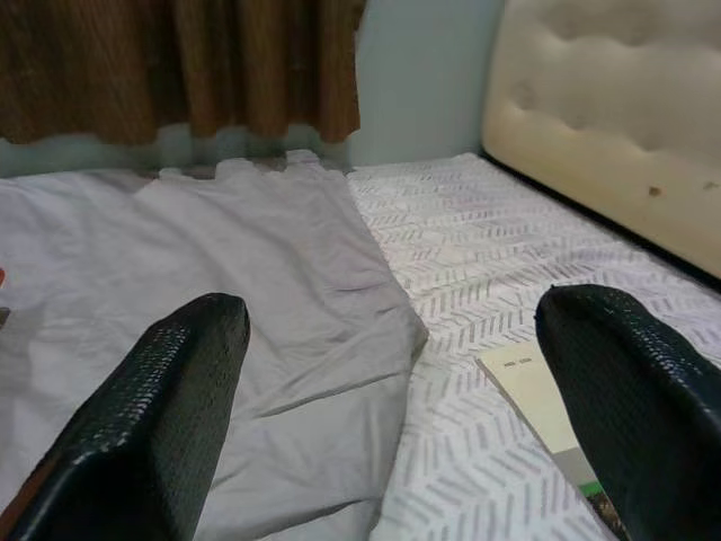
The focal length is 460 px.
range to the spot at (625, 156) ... 76.3 centimetres.
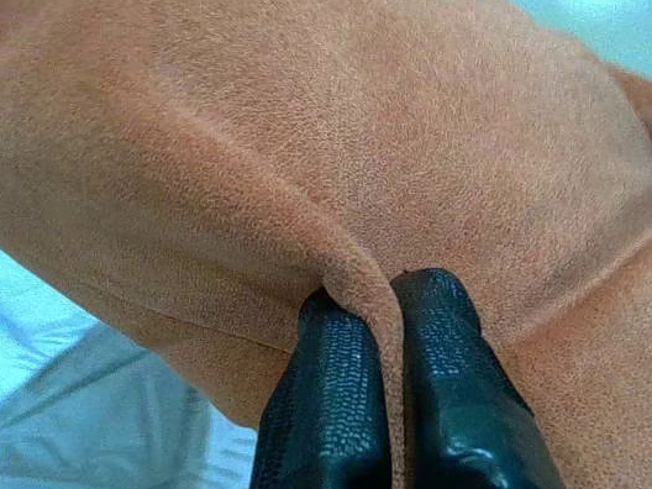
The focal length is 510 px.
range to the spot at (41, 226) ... 10.6 centimetres.
